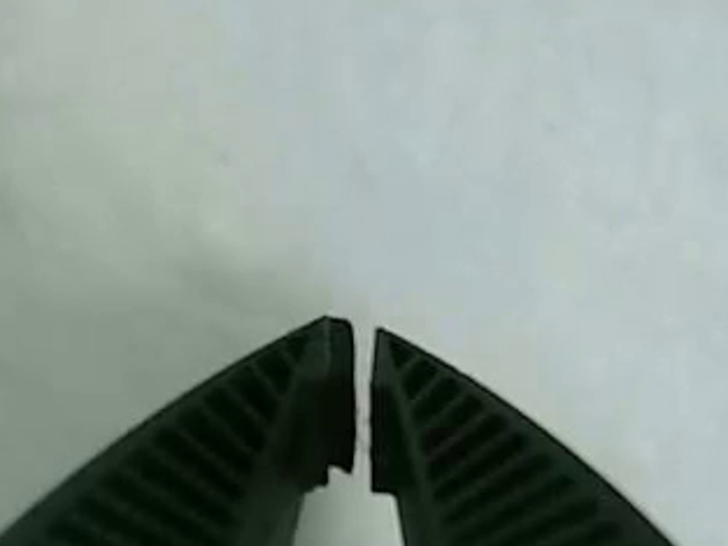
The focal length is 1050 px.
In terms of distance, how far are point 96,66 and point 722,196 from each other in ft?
0.294

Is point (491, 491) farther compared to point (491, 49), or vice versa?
point (491, 49)

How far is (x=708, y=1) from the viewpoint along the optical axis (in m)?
0.147

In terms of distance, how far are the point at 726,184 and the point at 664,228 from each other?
0.011 metres

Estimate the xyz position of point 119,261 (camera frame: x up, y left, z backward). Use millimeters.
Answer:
(2, 33, -146)

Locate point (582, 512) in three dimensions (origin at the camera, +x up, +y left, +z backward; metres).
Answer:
(-0.022, -0.020, -0.099)

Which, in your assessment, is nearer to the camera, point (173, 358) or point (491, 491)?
point (491, 491)

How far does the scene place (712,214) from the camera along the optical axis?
14.4cm

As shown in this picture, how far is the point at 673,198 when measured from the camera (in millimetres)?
144

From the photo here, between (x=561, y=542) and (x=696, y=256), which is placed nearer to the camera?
(x=561, y=542)

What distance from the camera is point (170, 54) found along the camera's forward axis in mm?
148

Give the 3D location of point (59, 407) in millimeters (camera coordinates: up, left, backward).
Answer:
(-18, 41, -144)

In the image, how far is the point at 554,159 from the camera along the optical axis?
14.5 centimetres

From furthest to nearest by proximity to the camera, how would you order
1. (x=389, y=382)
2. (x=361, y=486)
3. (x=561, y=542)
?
(x=361, y=486) → (x=389, y=382) → (x=561, y=542)

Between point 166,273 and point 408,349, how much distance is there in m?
0.039

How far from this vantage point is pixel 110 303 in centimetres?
14.5

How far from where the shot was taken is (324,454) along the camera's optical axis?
0.125 metres

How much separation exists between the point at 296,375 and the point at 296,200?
0.034m

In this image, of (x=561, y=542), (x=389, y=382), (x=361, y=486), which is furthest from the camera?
(x=361, y=486)

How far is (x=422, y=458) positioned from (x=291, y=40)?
0.222 feet

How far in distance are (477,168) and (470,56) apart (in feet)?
0.053

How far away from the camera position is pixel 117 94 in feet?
0.484

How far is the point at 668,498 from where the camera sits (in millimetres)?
141
